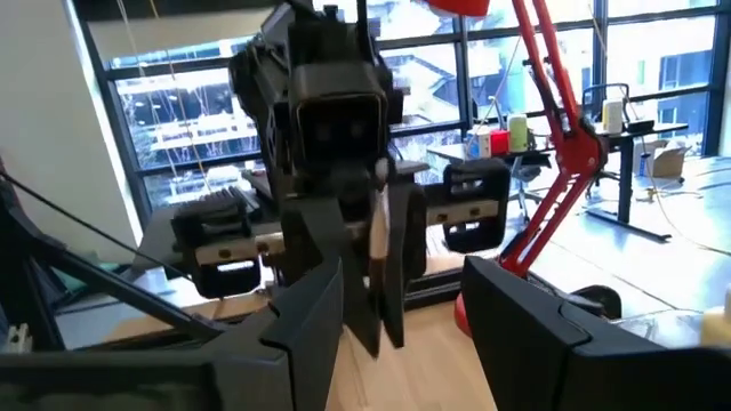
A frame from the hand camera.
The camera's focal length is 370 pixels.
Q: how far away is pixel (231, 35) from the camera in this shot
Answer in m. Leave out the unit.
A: 3.06
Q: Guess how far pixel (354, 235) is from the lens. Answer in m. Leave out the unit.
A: 0.19
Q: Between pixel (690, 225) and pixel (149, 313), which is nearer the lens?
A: pixel (149, 313)
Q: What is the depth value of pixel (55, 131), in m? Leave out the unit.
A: 2.84
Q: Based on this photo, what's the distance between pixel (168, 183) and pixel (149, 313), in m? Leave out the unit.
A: 3.20
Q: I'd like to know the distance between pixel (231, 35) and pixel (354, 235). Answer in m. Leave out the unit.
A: 3.41
